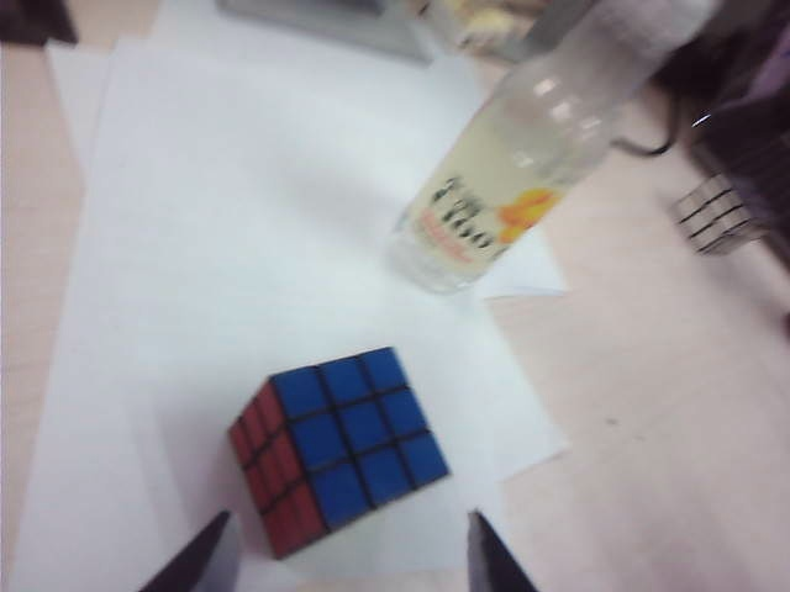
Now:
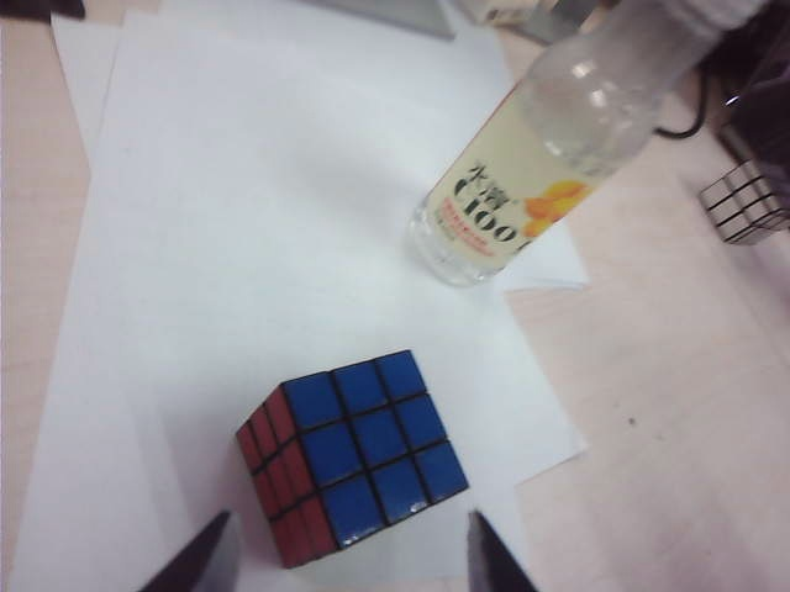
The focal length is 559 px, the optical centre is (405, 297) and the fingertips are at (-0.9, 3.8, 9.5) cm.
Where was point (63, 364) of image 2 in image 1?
[61, 365]
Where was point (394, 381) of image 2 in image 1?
[377, 374]
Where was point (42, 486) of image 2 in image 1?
[42, 482]
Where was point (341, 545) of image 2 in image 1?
[330, 528]
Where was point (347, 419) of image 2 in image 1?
[333, 410]
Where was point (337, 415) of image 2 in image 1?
[324, 405]
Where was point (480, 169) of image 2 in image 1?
[456, 180]
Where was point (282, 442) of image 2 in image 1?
[271, 432]
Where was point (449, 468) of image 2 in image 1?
[431, 455]
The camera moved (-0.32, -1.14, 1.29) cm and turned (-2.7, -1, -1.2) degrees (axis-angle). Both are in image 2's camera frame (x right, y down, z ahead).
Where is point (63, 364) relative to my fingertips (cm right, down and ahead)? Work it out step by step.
In image 1: (61, 365)
Lens distortion: small
Corrected for the turn = (61, 365) rotated by (2.7, 1, 1.2) degrees = (75, 331)
Shift in y = 331 - 364 = -33 px
Pixels from centre = 331 - 297 = 34 px
Depth = (focal length · move down - pixels from centre · move ahead) / shift = (559 · (-1.14) - 34 · 1.29) / (-33) = (-637.26 - 43.86) / (-33) = -681.12 / (-33) = 20.6 cm
Right of the camera = (x - centre x) · depth / focal length = (63 - 405) · 20.6 / 559 = -12.6 cm
Down from the camera = (y - centre y) · depth / focal length = (364 - 297) · 20.6 / 559 = 2.5 cm
From the fingertips = (right, down, depth) - fingertips = (-12.6, 2.5, 20.6) - (-0.9, 3.8, 9.5) = (-11.7, -1.3, 11.1) cm
Between the fingers? no
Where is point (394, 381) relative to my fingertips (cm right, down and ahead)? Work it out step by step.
In image 1: (377, 374)
Lens distortion: small
Corrected for the turn = (377, 374) rotated by (2.7, 1, 1.2) degrees = (386, 347)
Shift in y = 347 - 381 = -34 px
Pixels from centre = 347 - 297 = 50 px
Depth = (focal length · move down - pixels from centre · move ahead) / shift = (559 · (-1.14) - 50 · 1.29) / (-34) = (-637.26 - 64.5) / (-34) = -701.76 / (-34) = 20.6 cm
Right of the camera = (x - centre x) · depth / focal length = (394 - 405) · 20.6 / 559 = -0.4 cm
Down from the camera = (y - centre y) · depth / focal length = (381 - 297) · 20.6 / 559 = 3.1 cm
From the fingertips = (right, down, depth) - fingertips = (-0.4, 3.1, 20.6) - (-0.9, 3.8, 9.5) = (0.5, -0.7, 11.1) cm
Between the fingers? no
